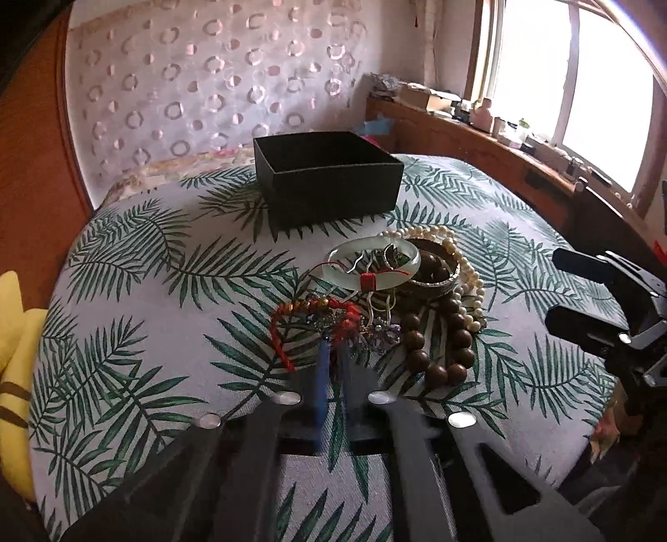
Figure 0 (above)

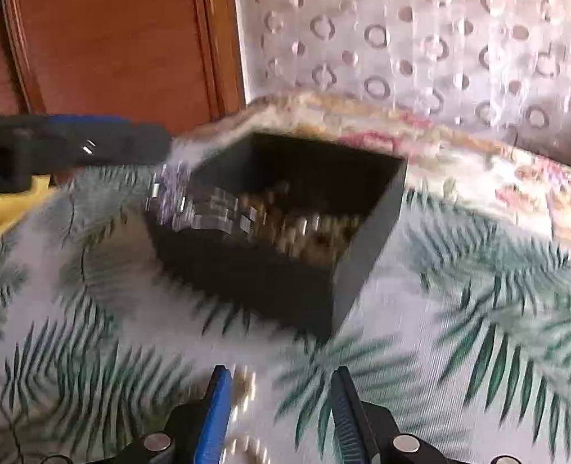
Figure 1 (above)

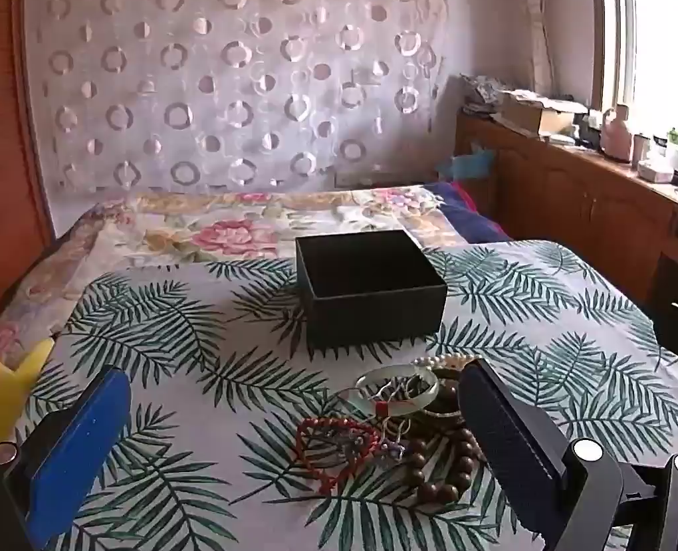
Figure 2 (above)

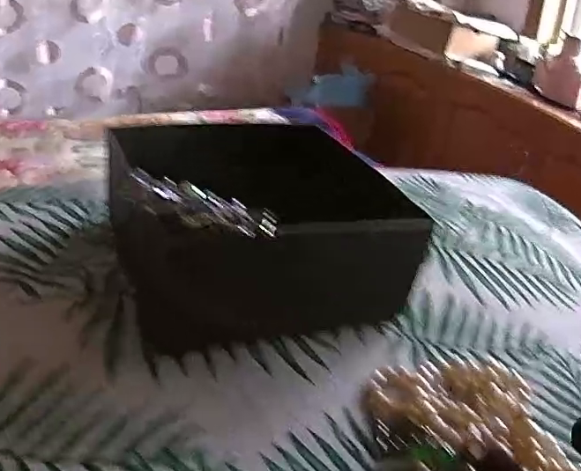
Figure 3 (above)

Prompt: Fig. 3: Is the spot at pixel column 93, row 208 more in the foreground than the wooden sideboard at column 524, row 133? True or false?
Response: true

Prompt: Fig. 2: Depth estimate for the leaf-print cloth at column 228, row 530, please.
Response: 0.22 metres

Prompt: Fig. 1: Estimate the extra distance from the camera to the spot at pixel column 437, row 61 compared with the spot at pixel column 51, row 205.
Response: 1.25 metres

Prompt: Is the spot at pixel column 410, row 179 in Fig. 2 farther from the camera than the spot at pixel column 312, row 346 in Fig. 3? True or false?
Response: true

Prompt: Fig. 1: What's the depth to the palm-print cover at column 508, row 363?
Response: 0.16 metres

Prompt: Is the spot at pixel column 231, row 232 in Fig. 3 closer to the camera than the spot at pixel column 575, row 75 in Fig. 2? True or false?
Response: true

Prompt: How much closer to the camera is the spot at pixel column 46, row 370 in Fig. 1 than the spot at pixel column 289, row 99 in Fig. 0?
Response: 1.42 metres

